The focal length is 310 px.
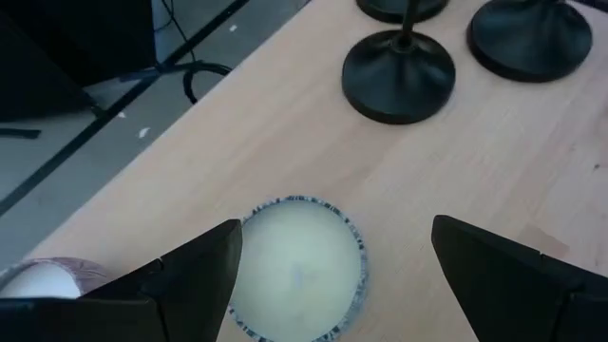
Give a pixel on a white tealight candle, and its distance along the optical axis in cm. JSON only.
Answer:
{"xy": [299, 268], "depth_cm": 12.6}

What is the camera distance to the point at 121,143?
4.607ft

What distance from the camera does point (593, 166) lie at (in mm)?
155

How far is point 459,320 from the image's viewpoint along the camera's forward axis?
5.29 inches

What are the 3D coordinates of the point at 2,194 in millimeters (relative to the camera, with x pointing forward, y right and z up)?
(1390, -1387, -91)

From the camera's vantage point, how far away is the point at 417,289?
0.141 meters

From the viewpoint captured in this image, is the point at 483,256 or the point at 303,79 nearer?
the point at 483,256

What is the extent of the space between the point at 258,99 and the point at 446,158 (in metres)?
0.115

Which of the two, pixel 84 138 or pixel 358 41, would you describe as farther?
pixel 84 138

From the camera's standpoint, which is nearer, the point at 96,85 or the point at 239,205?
the point at 239,205

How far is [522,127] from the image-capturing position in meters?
0.165

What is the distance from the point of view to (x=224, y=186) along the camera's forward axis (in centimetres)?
17.1

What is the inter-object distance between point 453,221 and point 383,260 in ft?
0.190

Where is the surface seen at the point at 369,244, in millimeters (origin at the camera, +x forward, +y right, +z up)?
(151, 31, -34)

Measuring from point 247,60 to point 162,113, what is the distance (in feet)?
4.611

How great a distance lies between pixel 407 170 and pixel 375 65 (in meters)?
0.063

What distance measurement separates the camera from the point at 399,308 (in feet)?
0.455

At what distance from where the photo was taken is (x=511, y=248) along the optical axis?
0.076m
